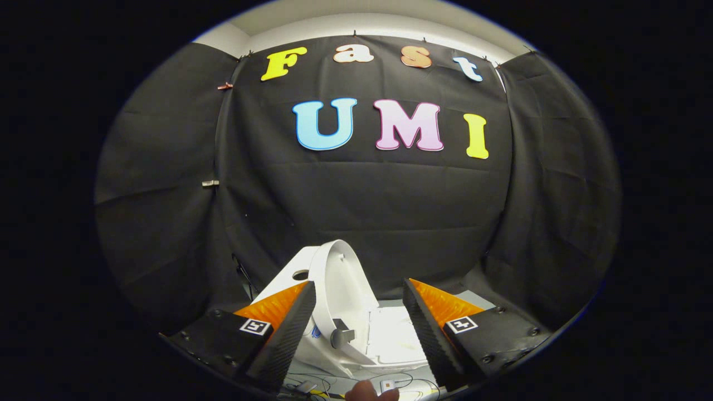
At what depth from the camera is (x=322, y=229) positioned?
90.5cm

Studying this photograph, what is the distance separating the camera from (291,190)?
2.744 ft

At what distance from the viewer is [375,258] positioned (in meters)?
0.969

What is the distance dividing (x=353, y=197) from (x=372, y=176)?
0.144 m

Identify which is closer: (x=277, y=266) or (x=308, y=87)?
(x=308, y=87)

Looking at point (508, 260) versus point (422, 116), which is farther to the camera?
point (508, 260)

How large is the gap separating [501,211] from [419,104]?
3.021 feet

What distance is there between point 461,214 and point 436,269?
429 mm

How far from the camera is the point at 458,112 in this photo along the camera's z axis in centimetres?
78.4

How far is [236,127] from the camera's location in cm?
74.1

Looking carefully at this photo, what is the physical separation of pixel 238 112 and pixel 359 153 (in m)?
0.776

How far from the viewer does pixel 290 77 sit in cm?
69.7

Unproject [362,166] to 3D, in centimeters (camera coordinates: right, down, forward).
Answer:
(0.6, -22.0, 83.3)

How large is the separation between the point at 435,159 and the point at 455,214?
0.369 metres

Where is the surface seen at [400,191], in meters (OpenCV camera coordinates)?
(0.193, -0.093, 0.871)

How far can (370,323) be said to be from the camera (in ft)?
1.633

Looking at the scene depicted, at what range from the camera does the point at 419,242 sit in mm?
952

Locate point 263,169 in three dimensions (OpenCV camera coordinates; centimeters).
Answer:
(-49.1, -22.1, 80.5)

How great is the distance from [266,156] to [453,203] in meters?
1.017

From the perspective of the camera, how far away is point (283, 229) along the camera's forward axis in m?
0.910
